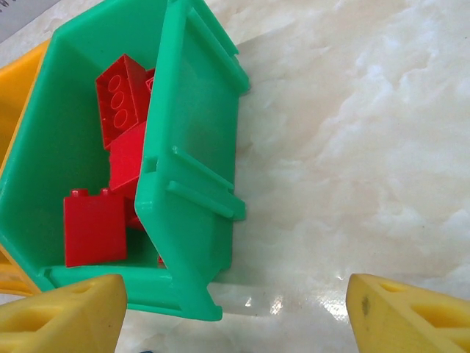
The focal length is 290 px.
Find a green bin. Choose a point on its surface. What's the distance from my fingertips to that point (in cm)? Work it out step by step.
Where the fingertips would meet: pixel (237, 288), depth ≈ 9.3 cm
Green bin: pixel (188, 207), depth ≈ 12.2 cm
Ahead = object depth − fingertip depth = 12.2 − 9.3 = 2.9 cm
Right of the fingertips ≈ -2.0 cm
Down from the fingertips ≈ -2.4 cm
Total distance = √(ahead² + right² + down²) = √(2.9² + (-2.0)² + (-2.4)²) = 4.3 cm
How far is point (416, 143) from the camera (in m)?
0.14
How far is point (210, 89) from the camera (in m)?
0.16
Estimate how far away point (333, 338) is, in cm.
12.9
